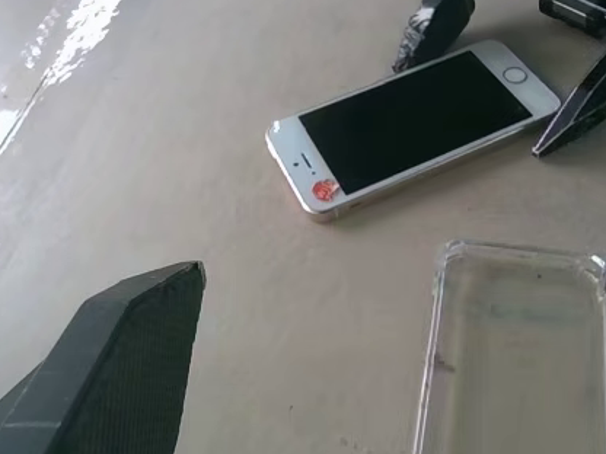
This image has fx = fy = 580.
**Question:** What depth does the camera see the spot at pixel (114, 240) at? [inches] No need to be exact.
**Answer:** About 10 inches.

**Question:** Tell me how far into the scene the phone near (411, 127) sits, measured from the camera. [inches] No need to be exact. If something is missing from the image, reply absent.
**Answer:** The depth is 10 inches.

**Question:** depth of the case
[inches] No need to be exact. If something is missing from the image, reply absent.
**Answer:** I'd estimate 7 inches.

**Question:** What's the distance to the spot at pixel (533, 332) from the camera position? [inches] No need to be exact.
**Answer:** The spot at pixel (533, 332) sits about 7 inches away.

